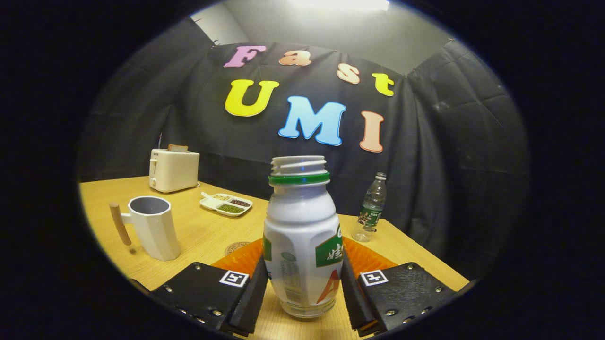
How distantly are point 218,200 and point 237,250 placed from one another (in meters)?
0.394

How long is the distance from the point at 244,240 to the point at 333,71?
101.7 cm

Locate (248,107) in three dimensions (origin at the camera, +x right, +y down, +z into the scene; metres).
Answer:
(-0.292, -0.409, 0.699)

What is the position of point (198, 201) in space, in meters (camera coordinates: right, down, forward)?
(-0.343, 0.094, 0.411)

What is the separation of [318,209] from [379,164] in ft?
2.610

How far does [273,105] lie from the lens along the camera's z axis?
0.707m

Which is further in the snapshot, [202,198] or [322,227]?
[202,198]

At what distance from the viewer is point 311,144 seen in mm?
739

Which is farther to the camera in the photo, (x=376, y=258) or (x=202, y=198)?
(x=202, y=198)

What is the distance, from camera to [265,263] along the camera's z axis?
0.096 metres

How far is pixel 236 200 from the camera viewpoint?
48.0 cm

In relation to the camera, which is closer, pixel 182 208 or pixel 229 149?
pixel 182 208

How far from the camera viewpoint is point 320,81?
2.326 ft

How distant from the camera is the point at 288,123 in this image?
720mm

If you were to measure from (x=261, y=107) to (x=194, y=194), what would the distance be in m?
0.565

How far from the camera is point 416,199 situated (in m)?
0.728

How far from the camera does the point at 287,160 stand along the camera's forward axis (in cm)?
9.1
